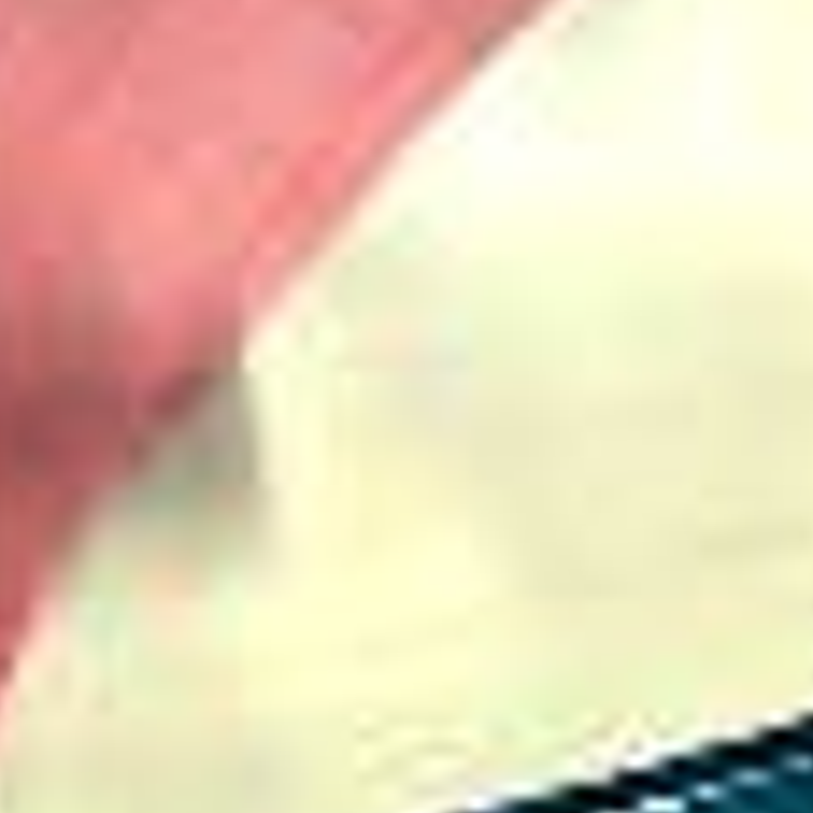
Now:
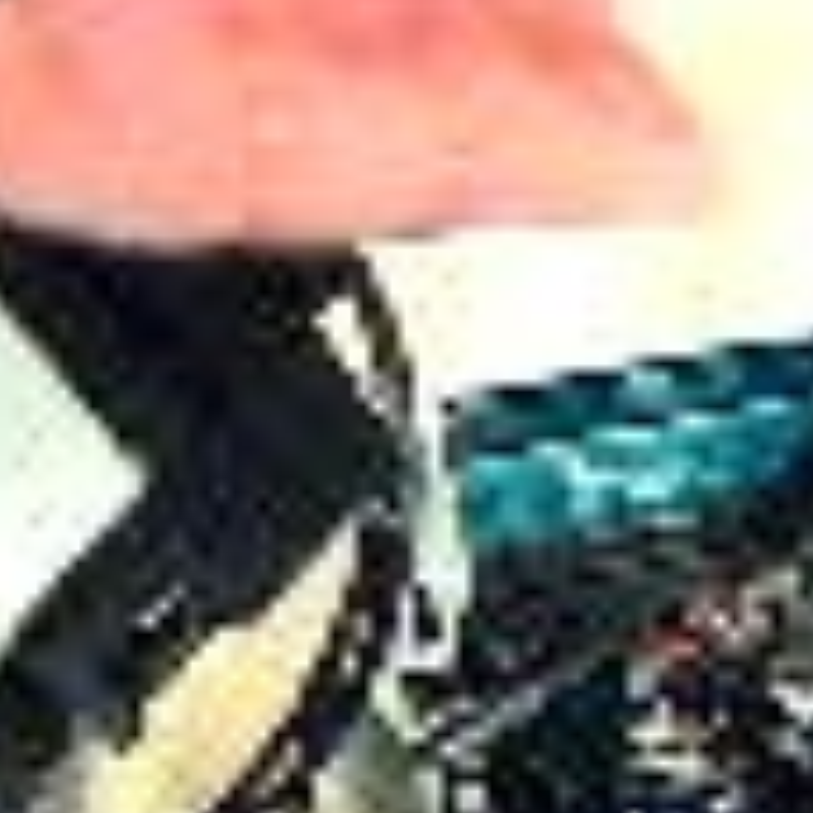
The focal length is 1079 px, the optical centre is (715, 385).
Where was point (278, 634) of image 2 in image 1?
out of view
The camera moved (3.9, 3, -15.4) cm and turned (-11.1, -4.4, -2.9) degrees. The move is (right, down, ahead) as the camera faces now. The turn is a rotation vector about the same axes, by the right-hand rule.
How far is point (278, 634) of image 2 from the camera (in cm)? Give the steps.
In image 1: out of view, so can't triangulate
Estimated depth ≈ 26.1 cm
